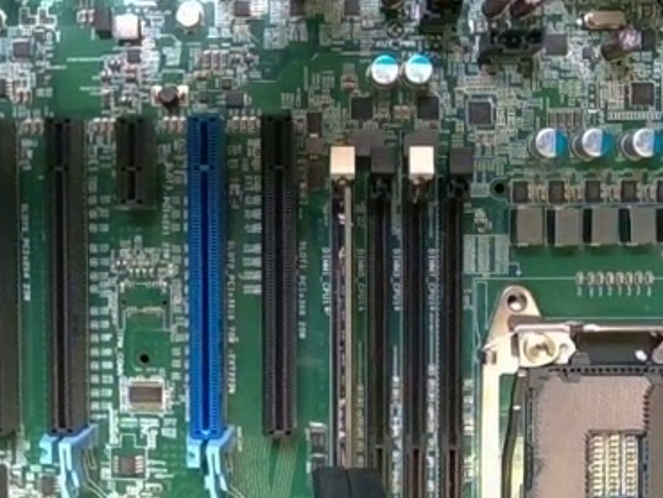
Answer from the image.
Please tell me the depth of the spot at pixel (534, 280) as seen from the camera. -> Relative to the camera, the spot at pixel (534, 280) sits at a depth of 8.1 in.
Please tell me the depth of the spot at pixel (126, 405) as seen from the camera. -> Relative to the camera, the spot at pixel (126, 405) sits at a depth of 8.1 in.
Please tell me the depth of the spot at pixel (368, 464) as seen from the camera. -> Relative to the camera, the spot at pixel (368, 464) sits at a depth of 8.1 in.
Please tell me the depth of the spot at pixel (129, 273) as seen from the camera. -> Relative to the camera, the spot at pixel (129, 273) sits at a depth of 8.0 in.
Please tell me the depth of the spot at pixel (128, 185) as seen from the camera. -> Relative to the camera, the spot at pixel (128, 185) sits at a depth of 7.7 in.
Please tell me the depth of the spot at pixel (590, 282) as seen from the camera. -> Relative to the camera, the spot at pixel (590, 282) sits at a depth of 8.1 in.
